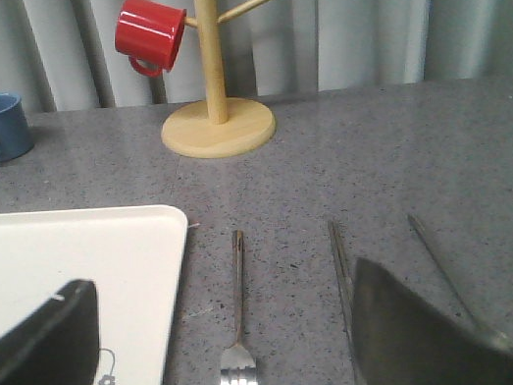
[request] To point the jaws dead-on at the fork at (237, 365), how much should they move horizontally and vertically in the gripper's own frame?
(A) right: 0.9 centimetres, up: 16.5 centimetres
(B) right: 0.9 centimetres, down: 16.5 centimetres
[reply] (B)
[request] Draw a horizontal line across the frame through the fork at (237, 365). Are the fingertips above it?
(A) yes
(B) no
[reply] (A)
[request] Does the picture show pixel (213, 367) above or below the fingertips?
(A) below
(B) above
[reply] (A)
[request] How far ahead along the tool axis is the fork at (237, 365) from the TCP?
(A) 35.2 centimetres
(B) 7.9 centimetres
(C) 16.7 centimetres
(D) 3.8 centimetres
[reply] (C)
